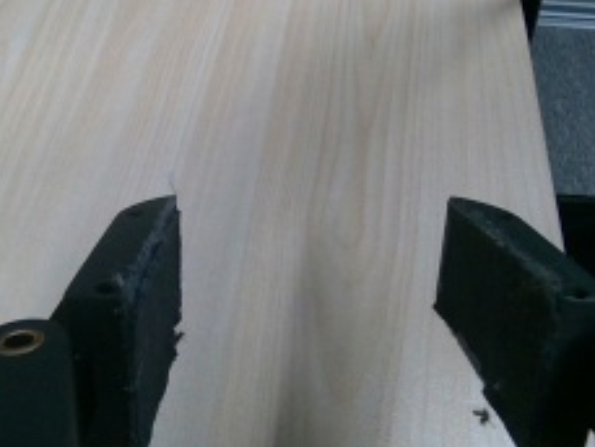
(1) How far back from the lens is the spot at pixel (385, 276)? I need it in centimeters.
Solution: I'd estimate 18.9 cm.
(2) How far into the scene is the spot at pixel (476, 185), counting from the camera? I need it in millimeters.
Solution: I'd say 209 mm.
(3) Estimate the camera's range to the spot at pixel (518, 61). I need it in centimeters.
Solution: 24.5 cm, roughly.
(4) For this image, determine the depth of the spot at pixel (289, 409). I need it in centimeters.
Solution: The camera is 16.5 cm from the spot at pixel (289, 409).
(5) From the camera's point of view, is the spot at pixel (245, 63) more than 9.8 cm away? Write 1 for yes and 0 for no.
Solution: 1
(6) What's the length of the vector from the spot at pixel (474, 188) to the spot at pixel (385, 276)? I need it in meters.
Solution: They're about 0.050 m apart.
